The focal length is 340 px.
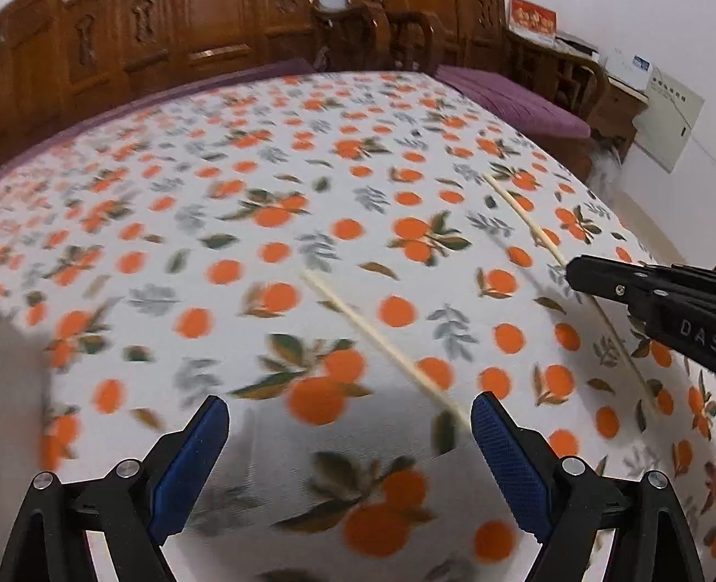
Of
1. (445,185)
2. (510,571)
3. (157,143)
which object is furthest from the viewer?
(157,143)

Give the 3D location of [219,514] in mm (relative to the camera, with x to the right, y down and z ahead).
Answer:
(-60, 97, 114)

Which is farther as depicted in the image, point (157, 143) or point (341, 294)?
point (157, 143)

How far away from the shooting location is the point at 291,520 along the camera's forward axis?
0.384ft

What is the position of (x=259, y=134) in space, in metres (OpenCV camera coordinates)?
(-0.106, -0.171, 0.329)

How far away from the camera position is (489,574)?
0.331ft

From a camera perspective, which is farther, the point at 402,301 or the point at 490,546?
the point at 402,301

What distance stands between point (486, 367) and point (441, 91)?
491 mm

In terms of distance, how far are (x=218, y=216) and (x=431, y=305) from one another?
168mm

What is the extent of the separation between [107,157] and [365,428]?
1.414 ft

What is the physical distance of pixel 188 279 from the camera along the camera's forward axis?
7.73 inches

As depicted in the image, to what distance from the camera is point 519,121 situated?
0.730m

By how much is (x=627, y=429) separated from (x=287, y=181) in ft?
1.015

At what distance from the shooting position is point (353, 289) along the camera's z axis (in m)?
0.199

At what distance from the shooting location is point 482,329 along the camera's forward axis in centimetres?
18.5

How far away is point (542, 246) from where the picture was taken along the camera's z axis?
0.239m

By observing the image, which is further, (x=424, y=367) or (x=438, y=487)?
(x=424, y=367)

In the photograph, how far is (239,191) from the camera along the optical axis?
10.13 inches

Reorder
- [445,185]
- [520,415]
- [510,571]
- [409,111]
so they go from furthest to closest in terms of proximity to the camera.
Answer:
[409,111] > [445,185] > [520,415] > [510,571]

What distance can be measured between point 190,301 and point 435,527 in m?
0.179

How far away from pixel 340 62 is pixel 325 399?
0.886 metres

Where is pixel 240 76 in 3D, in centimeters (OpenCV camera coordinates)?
(-35.9, -67.6, 85.3)

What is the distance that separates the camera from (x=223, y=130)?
339mm
